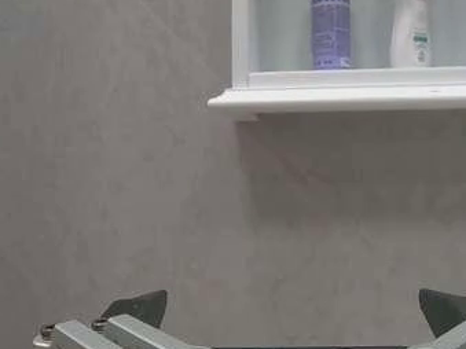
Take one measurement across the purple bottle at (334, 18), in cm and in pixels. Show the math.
Actual size ≈ 4.1 cm
Opposite edges: (313, 18), (350, 18)
Size in the image = 350 − 313 = 37 px
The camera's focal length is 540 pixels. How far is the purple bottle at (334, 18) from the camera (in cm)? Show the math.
Distance from the camera = focal length × actual size / size in the image = 540 × 4.1 / 37 = 59.8 cm
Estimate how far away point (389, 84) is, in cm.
54.4
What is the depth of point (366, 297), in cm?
64.7
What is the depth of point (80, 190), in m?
0.70
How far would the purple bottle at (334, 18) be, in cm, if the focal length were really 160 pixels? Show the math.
Distance from the camera = focal length × actual size / size in the image = 160 × 4.1 / 37 = 17.7 cm
